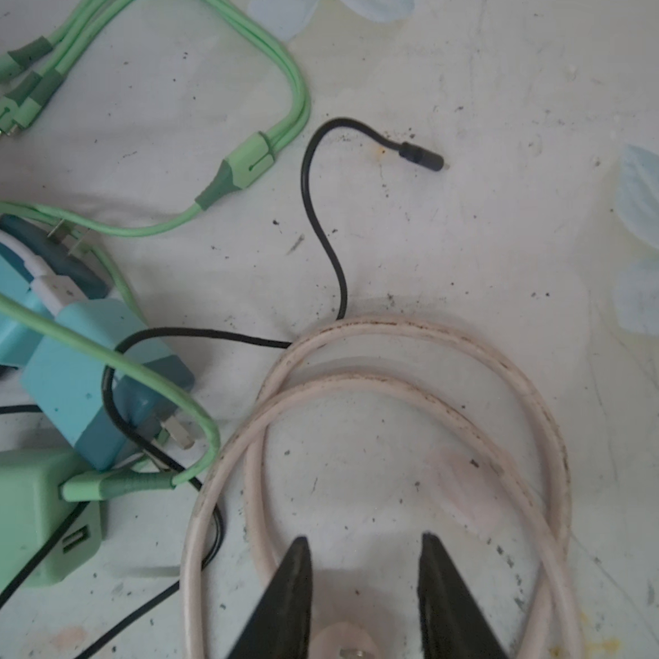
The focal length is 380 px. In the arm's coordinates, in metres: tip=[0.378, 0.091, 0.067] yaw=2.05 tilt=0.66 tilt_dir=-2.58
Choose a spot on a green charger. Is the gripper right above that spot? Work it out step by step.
Green charger: pixel (4, 522)
Spot straight below the gripper: (369, 504)
Offset right in the image ≈ -0.122 m
Offset up in the image ≈ 0.000 m
Image right, in the arm's axes = (cos(yaw), sin(yaw)) = (cos(2.05), sin(2.05)) = (-0.461, 0.887)
Image up, in the arm's axes = (-sin(yaw), cos(yaw)) = (-0.887, -0.461)
Move = offset right · image right + offset up · image up = -0.122 · (-0.461, 0.887) + 0.000 · (-0.887, -0.461) = (0.056, -0.108) m
Target = tip + move = (0.378, 0.091) + (0.056, -0.108) = (0.434, -0.017) m
Length of the move = √(0.056² + (-0.108)²) = 0.122 m
Lined up (within 0.02 m)? 0.122 ≥ 0.02, so no
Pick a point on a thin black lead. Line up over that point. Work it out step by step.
Thin black lead: pixel (333, 257)
Spot straight below the gripper: (369, 504)
Offset right in the image ≈ -0.016 m
Offset up in the image ≈ 0.097 m
Image right, in the arm's axes = (cos(yaw), sin(yaw)) = (cos(2.05), sin(2.05)) = (-0.461, 0.887)
Image up, in the arm's axes = (-sin(yaw), cos(yaw)) = (-0.887, -0.461)
Move = offset right · image right + offset up · image up = -0.016 · (-0.461, 0.887) + 0.097 · (-0.887, -0.461) = (-0.079, -0.059) m
Target = tip + move = (0.378, 0.091) + (-0.079, -0.059) = (0.299, 0.032) m
Length of the move = √((-0.079)² + (-0.059)²) = 0.099 m
Lined up to begin with (within 0.02 m)? 0.099 ≥ 0.02, so no
